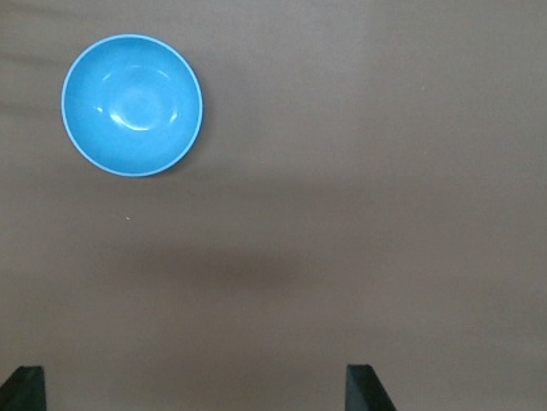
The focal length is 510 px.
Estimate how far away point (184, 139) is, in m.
0.51
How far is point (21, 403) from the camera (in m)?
0.13
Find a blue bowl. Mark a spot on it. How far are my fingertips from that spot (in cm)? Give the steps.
Where the fingertips would meet: at (197, 375), depth: about 16.4 cm
Blue bowl: at (130, 91), depth: about 51.7 cm
Forward = object depth - fingertip depth = 51.7 - 16.4 = 35.3 cm
Right of the fingertips: about -9.1 cm
Down from the fingertips: about -15.6 cm
Total distance = sqrt(forward^2 + right^2 + down^2) = sqrt(35.3^2 + (-9.1)^2 + (-15.6)^2) = 39.7 cm
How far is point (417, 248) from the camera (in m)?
0.56
